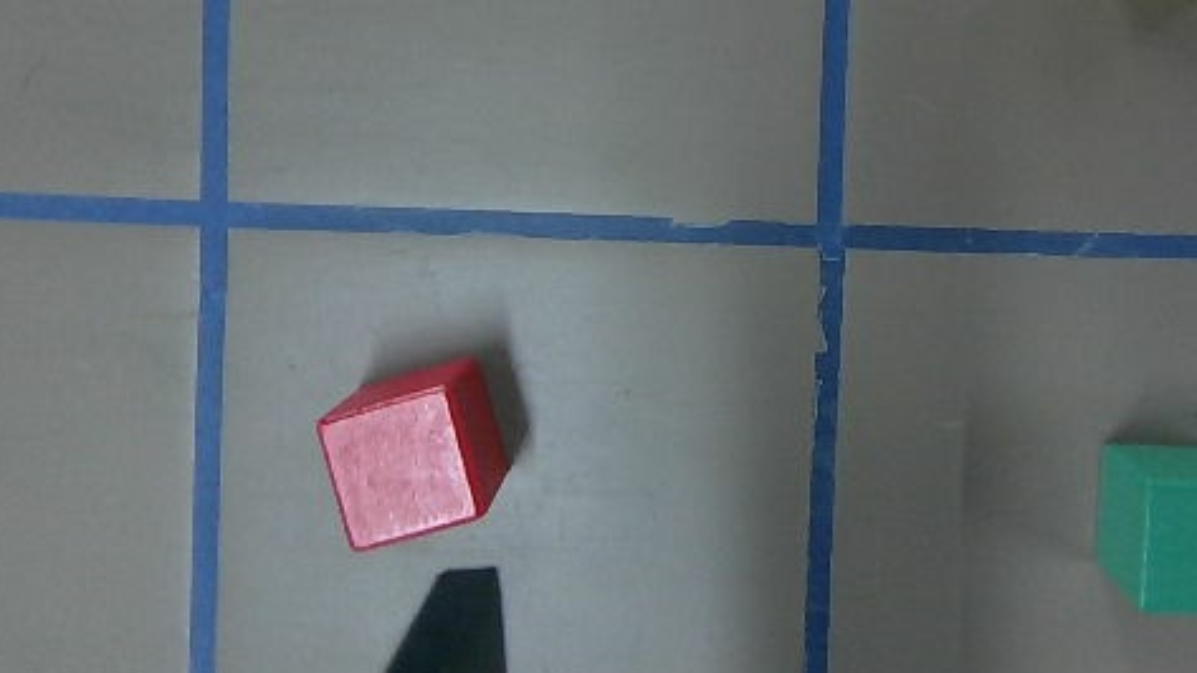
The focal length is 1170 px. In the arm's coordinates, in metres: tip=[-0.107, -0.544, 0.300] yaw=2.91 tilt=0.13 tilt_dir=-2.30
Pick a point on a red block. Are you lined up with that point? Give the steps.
Red block: at (413, 446)
Spot straight below the gripper: (751, 313)
Error right in the picture ≈ -0.122 m
Error up in the picture ≈ -0.038 m
Picture right, in the arm's axes = (cos(yaw), sin(yaw)) = (cos(2.91), sin(2.91)) = (-0.973, 0.230)
Picture up, in the arm's axes = (-sin(yaw), cos(yaw)) = (-0.230, -0.973)
Move = error right · picture right + error up · picture up = -0.122 · (-0.973, 0.230) + (-0.038) · (-0.230, -0.973) = (0.127, 0.009) m
Goal = tip + move = (-0.107, -0.544) + (0.127, 0.009) = (0.020, -0.535) m
Distance to move = √(0.127² + 0.009²) = 0.127 m
Lined up (within 0.02 m)? 0.127 ≥ 0.02, so no
